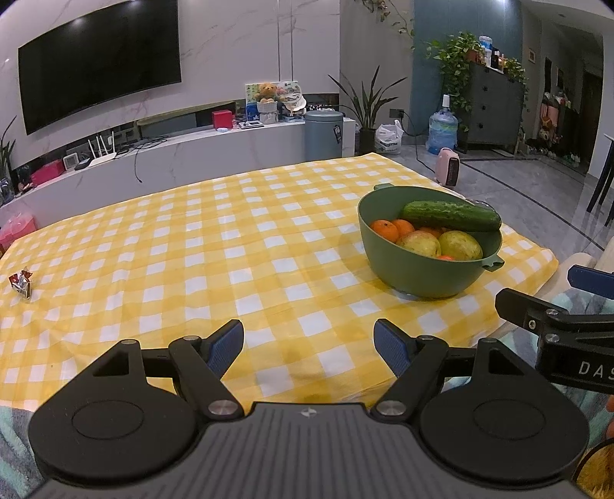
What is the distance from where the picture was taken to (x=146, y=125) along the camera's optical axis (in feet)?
5.369

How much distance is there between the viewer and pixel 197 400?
6.2cm

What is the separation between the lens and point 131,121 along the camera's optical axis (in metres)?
1.553

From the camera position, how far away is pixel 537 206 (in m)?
1.563

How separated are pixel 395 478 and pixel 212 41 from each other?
7.118 ft

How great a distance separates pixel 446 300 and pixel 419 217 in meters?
0.132

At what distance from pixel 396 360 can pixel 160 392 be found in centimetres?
8.9

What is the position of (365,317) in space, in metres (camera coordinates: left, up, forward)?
(-0.066, -0.072, 0.319)

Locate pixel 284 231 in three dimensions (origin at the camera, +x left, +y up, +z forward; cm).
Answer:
(4.0, 4.0, 47.3)

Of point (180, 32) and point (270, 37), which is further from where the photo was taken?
point (270, 37)

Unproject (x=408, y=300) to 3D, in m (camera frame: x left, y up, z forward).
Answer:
(-0.124, -0.056, 0.337)

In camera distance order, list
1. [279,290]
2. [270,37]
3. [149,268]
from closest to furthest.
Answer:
1. [279,290]
2. [149,268]
3. [270,37]

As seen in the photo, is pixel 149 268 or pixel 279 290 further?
pixel 149 268

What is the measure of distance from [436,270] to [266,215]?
334 millimetres

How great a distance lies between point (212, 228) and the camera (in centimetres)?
48.6

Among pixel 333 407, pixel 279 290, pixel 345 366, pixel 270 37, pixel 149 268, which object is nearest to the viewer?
pixel 333 407

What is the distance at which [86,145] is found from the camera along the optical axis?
1.460m

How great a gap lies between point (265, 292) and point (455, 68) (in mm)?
2872

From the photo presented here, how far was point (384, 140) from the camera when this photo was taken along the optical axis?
85.19 inches

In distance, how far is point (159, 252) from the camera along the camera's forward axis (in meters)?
0.429

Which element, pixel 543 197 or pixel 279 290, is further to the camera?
pixel 543 197

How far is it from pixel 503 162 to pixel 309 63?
219.0 cm

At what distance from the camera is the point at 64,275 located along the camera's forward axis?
1.237 ft
